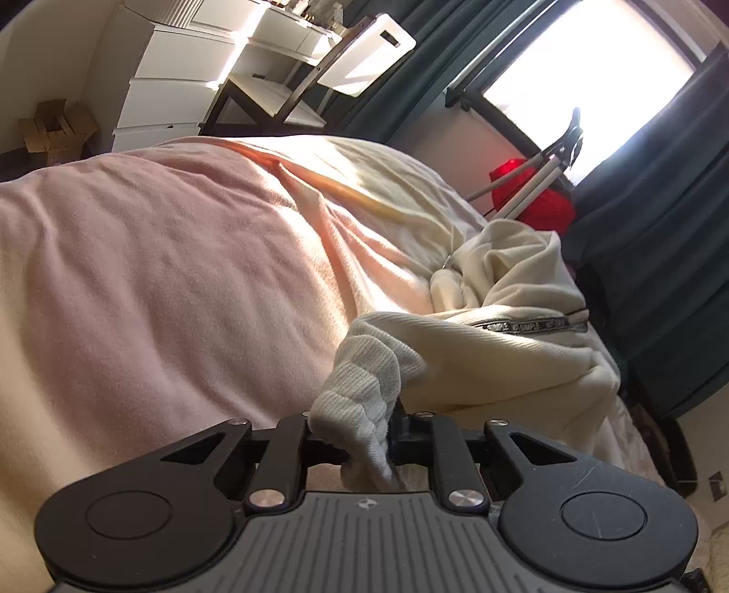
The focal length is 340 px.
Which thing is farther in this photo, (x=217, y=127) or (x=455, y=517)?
(x=217, y=127)

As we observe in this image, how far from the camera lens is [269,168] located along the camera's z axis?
0.32 metres

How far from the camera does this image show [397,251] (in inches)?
14.15

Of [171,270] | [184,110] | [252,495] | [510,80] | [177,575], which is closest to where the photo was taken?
[177,575]

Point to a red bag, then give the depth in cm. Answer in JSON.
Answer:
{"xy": [552, 210], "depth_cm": 117.1}

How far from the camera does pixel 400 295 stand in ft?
1.05

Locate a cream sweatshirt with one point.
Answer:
(510, 356)

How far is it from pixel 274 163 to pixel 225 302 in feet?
0.65

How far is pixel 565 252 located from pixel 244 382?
166.9 centimetres

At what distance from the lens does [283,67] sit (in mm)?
1396

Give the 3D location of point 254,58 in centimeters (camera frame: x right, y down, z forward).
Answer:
(-53.4, -122.4, 119.4)

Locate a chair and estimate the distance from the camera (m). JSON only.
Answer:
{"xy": [319, 69], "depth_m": 0.929}

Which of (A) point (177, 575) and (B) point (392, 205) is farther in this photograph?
(B) point (392, 205)

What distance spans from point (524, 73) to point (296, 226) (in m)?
1.84

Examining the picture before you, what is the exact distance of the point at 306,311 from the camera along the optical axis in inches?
8.98

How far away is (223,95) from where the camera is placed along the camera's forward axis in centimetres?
111.6

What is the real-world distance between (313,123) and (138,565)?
1.49 m

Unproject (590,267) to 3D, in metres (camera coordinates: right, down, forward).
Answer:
(1.126, -0.254, 1.442)

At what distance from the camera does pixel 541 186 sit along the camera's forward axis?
1.14 meters

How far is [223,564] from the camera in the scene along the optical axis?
0.132ft
